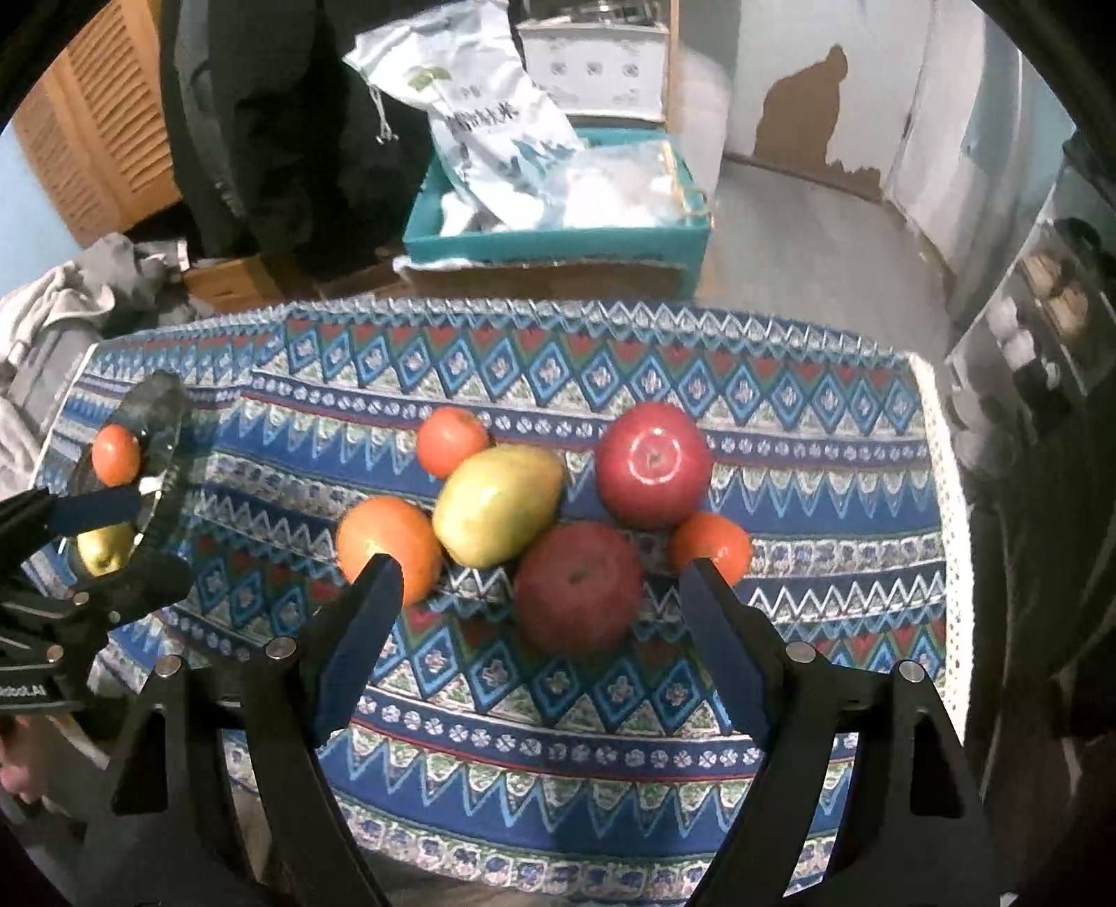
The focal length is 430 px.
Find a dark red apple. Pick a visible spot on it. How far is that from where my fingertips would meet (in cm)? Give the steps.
Where the fingertips would meet: pixel (543, 570), depth: about 12.9 cm
Dark red apple: pixel (579, 587), depth: about 19.9 cm
Ahead = object depth - fingertip depth = 19.9 - 12.9 = 7.0 cm
Right of the fingertips: about 1.8 cm
Down from the fingertips: about 2.8 cm
Straight-line distance = sqrt(ahead^2 + right^2 + down^2) = sqrt(7.0^2 + 1.8^2 + 2.8^2) = 7.8 cm
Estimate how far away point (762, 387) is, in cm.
28.9
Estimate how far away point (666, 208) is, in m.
0.413
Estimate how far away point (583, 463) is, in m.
0.287
